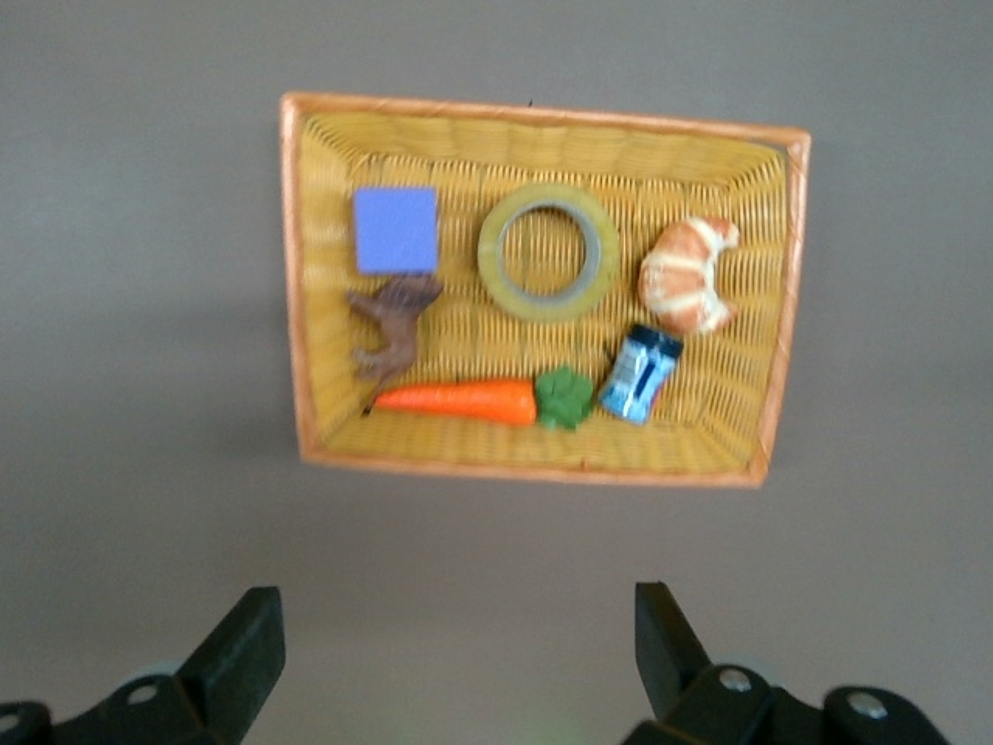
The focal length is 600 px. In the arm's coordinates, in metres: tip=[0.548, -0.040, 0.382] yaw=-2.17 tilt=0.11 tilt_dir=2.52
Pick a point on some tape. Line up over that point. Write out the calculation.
Tape: at (601, 241)
Spot straight below the gripper: (484, 344)
Gap right in the image ~ 0.095 m
Gap up in the image ~ 0.089 m
Image right, in the arm's axes = (cos(yaw), sin(yaw)) = (cos(-2.17), sin(-2.17)) = (-0.564, -0.826)
Image up, in the arm's axes = (-sin(yaw), cos(yaw)) = (0.826, -0.564)
Move = gap right * image right + gap up * image up = 0.095 * (-0.564, -0.826) + 0.089 * (0.826, -0.564) = (0.020, -0.129) m
Goal = tip + move = (0.548, -0.040) + (0.020, -0.129) = (0.568, -0.169) m
Distance to move = sqrt(0.020**2 + (-0.129)**2) = 0.131 m
Lined up before moving (within 0.02 m)? 0.131 >= 0.02, so no
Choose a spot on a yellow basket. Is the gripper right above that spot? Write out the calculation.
Yellow basket: at (657, 171)
Spot straight below the gripper: (484, 344)
Gap right in the image ~ 0.144 m
Gap up in the image ~ 0.144 m
Image right, in the arm's axes = (cos(yaw), sin(yaw)) = (cos(-2.17), sin(-2.17)) = (-0.564, -0.826)
Image up, in the arm's axes = (-sin(yaw), cos(yaw)) = (0.826, -0.564)
Move = gap right * image right + gap up * image up = 0.144 * (-0.564, -0.826) + 0.144 * (0.826, -0.564) = (0.038, -0.200) m
Goal = tip + move = (0.548, -0.040) + (0.038, -0.200) = (0.586, -0.240) m
Distance to move = sqrt(0.038**2 + (-0.200)**2) = 0.204 m
Lined up (within 0.02 m)? 0.204 >= 0.02, so no
